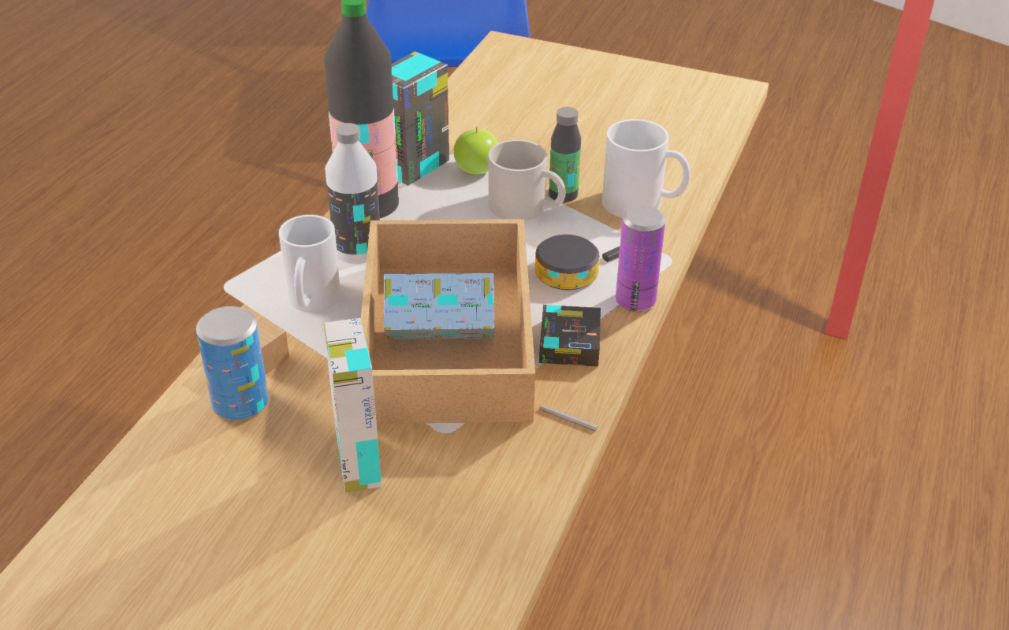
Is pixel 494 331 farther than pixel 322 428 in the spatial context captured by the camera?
Yes

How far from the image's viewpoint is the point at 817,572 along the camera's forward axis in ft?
7.681

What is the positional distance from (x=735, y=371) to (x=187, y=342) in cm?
131.2

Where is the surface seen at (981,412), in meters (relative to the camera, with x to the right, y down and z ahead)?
(1.084, 0.222, 2.698)

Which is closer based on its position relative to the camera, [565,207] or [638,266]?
[638,266]

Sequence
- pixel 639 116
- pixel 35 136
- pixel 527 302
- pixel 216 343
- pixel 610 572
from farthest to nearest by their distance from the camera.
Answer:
pixel 35 136, pixel 610 572, pixel 639 116, pixel 527 302, pixel 216 343

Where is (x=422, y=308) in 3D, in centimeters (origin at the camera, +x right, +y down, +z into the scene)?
(-9.7, -0.8, 140.8)

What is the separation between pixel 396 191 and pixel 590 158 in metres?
0.316

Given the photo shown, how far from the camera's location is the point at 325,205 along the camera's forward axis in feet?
10.864

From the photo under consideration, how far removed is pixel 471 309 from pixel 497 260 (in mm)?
186

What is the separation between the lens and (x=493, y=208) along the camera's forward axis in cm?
168.5

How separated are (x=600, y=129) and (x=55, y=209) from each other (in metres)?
1.977

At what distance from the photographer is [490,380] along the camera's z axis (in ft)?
4.343

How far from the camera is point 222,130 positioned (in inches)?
142.39

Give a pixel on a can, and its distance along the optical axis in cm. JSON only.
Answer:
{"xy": [639, 257], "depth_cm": 146.4}

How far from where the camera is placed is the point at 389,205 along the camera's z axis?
1.677 m

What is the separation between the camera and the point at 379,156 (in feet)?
5.301

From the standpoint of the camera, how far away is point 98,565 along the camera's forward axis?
1201mm
